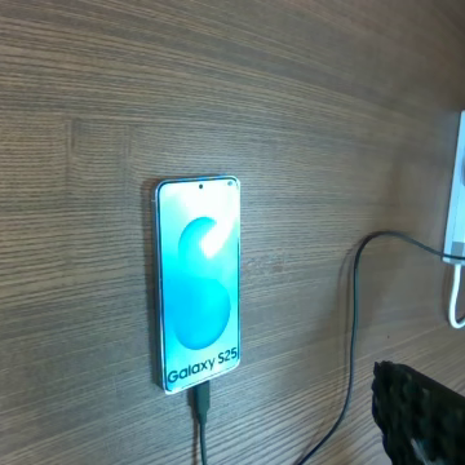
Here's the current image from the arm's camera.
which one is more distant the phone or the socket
The socket.
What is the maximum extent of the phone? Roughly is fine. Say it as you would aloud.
Fourteen centimetres.
